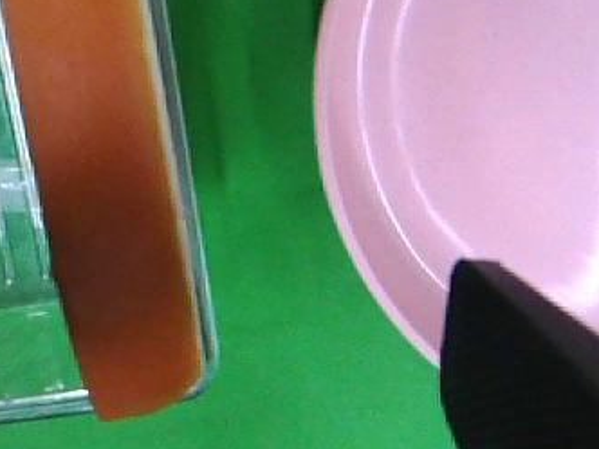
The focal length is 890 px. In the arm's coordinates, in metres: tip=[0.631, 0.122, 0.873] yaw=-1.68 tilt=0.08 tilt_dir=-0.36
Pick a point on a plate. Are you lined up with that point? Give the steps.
Plate: pixel (547, 38)
Going straight down, the gripper lands at: (175, 70)
Gap right in the picture ≈ 0.103 m
Gap up in the picture ≈ 0.011 m
Picture right, in the arm's axes = (cos(yaw), sin(yaw)) = (cos(-1.68), sin(-1.68)) = (-0.109, -0.994)
Picture up, in the arm's axes = (-sin(yaw), cos(yaw)) = (0.994, -0.109)
Move = gap right × picture right + gap up × picture up = 0.103 × (-0.109, -0.994) + 0.011 × (0.994, -0.109) = (0.000, -0.104) m
Goal = tip + move = (0.631, 0.122) + (0.000, -0.104) = (0.631, 0.018) m
Distance to move = √(0.000² + (-0.104)²) = 0.104 m
Lined up (within 0.02 m)? 0.104 ≥ 0.02, so no
